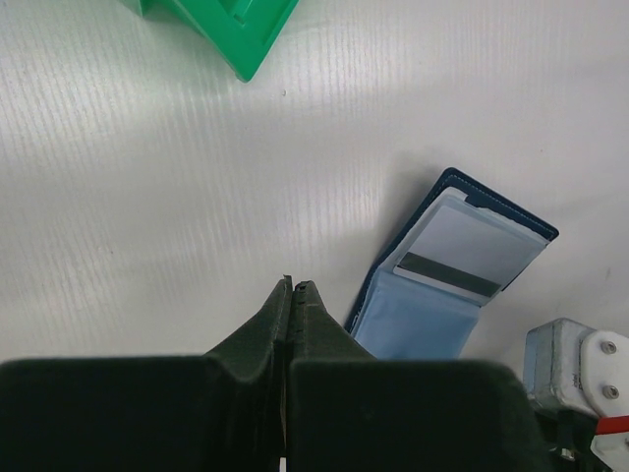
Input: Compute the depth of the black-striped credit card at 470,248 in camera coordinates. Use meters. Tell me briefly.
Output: 0.243 m from the camera.
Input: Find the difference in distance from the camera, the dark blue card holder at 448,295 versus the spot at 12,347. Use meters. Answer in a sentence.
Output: The dark blue card holder at 448,295 sits 0.078 m further back.
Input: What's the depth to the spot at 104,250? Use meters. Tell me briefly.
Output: Around 0.191 m.
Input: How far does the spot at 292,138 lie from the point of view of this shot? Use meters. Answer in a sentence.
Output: It's 0.210 m away.
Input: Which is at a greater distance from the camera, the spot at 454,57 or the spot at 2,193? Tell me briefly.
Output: The spot at 454,57, by depth.
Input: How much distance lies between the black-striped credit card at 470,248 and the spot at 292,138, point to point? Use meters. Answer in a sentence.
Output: They're about 0.130 m apart.
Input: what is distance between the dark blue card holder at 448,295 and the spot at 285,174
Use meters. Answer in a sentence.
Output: That's roughly 0.142 m.
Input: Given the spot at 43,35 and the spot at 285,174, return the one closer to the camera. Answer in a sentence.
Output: It's the spot at 43,35.
